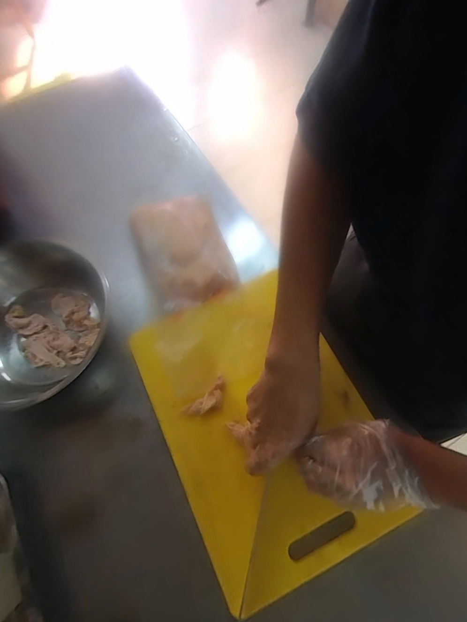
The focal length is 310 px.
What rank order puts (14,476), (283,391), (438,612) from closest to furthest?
(283,391)
(14,476)
(438,612)

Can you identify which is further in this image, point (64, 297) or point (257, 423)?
point (64, 297)

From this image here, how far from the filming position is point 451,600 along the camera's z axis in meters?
0.476

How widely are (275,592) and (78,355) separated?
1.232 feet

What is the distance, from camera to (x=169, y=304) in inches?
16.54

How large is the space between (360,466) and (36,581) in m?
0.382

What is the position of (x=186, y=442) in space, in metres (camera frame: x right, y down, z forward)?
(-0.057, 0.161, 0.381)

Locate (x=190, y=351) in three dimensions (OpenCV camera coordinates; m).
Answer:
(-0.056, 0.052, 0.407)

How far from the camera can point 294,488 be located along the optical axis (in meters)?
0.365

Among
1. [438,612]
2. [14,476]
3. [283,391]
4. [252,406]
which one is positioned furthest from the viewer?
[438,612]

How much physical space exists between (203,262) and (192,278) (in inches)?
1.13

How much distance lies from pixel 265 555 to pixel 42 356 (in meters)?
0.382

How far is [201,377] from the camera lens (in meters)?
0.405

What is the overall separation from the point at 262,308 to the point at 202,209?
0.612ft

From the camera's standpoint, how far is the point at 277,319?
32.0 cm

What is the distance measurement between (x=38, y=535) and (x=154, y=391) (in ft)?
0.676

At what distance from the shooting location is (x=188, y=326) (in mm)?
417

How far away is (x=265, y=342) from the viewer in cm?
43.0

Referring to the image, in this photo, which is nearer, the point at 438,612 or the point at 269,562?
the point at 269,562

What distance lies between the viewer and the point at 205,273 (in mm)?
445

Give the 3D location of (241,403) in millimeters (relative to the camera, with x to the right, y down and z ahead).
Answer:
(11, 119, 401)

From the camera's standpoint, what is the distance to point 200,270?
0.445 metres

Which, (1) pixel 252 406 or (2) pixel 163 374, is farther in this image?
(2) pixel 163 374
